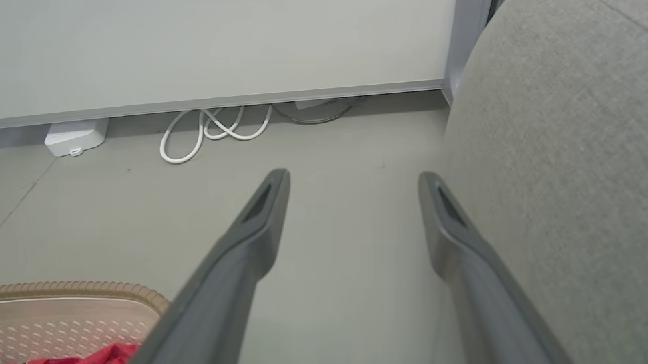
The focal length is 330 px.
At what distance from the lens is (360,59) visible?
512 millimetres

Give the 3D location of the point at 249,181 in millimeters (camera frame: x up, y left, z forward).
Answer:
(1, 119, 542)

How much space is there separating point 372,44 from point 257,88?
203mm

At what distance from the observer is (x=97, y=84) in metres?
0.548

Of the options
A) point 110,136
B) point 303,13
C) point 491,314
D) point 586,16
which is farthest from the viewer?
point 110,136

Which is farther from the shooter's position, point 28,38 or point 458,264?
point 28,38

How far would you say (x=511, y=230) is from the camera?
0.175 metres

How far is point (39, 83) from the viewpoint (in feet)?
1.790

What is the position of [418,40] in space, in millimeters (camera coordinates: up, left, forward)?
(221, -146, 487)

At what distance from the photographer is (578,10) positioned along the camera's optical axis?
14.7 centimetres

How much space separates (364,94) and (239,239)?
51.8 centimetres

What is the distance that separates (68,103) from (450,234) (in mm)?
696

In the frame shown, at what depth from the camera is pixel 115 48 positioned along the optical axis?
0.500 meters

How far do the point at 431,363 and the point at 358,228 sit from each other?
185mm

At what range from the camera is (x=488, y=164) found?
20.9 cm

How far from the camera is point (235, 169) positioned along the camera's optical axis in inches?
22.23

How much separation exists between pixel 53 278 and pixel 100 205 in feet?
0.399

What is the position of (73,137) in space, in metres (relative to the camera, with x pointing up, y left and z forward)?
(0.083, 0.455, 0.625)

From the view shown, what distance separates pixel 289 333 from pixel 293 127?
0.367m

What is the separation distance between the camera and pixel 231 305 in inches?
2.76

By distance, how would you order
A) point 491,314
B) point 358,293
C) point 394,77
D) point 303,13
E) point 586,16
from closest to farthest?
1. point 491,314
2. point 586,16
3. point 358,293
4. point 303,13
5. point 394,77

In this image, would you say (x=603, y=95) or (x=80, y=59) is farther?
(x=80, y=59)

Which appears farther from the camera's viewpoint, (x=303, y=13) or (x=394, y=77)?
(x=394, y=77)
